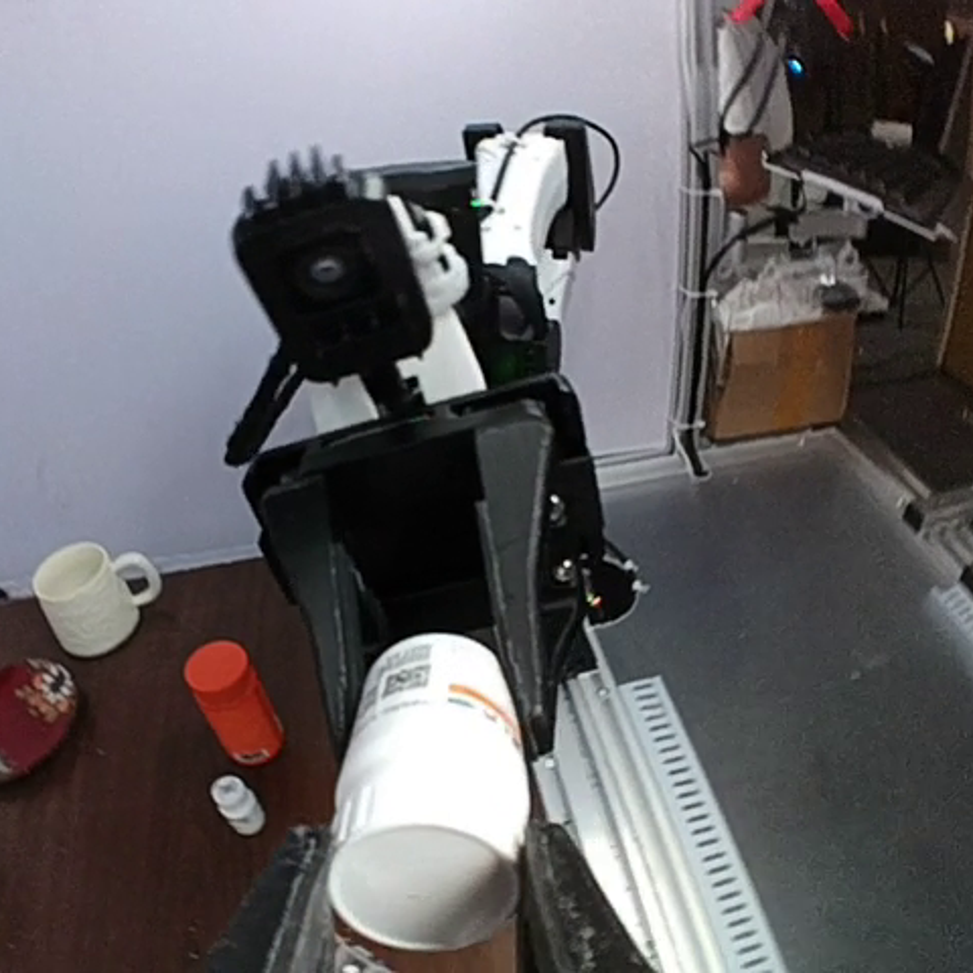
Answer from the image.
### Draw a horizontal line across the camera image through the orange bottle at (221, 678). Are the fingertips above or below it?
Below

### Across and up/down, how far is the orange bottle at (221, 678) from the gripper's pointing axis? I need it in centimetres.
Left: 15.2 centimetres, down: 23.2 centimetres

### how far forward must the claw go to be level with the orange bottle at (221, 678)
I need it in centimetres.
Approx. 32.8 centimetres

